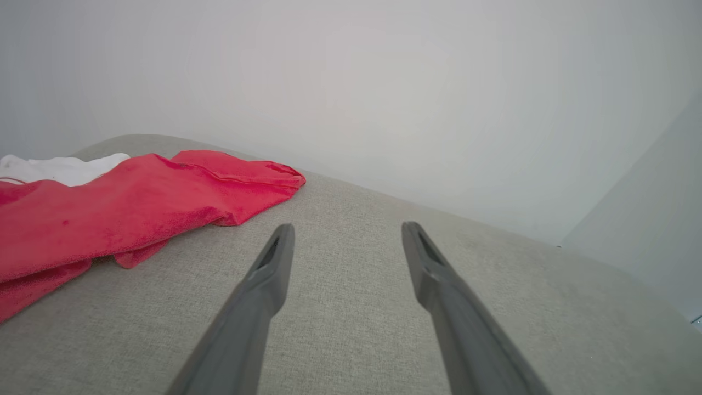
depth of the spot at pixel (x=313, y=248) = 30.0 cm.
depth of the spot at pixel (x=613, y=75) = 52.7 cm.
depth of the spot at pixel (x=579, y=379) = 26.7 cm.
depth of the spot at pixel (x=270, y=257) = 9.1 cm.
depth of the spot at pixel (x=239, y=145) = 60.0 cm.
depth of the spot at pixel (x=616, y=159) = 63.3 cm.
